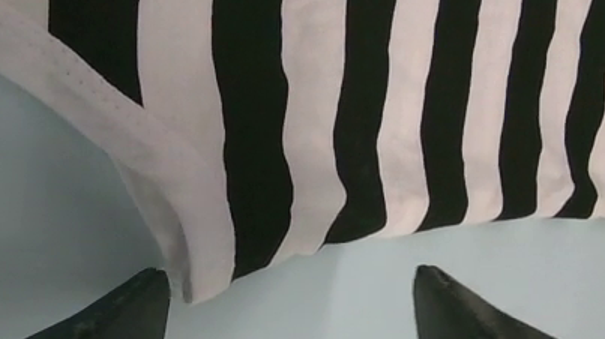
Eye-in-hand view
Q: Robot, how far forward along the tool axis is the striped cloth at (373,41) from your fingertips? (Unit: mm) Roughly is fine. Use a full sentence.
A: The approach depth from the fingertips to the striped cloth at (373,41) is about 62 mm.
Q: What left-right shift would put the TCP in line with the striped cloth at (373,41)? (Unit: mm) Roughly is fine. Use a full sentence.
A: Measured left/right from the fingertips, the striped cloth at (373,41) sits 25 mm to the right.
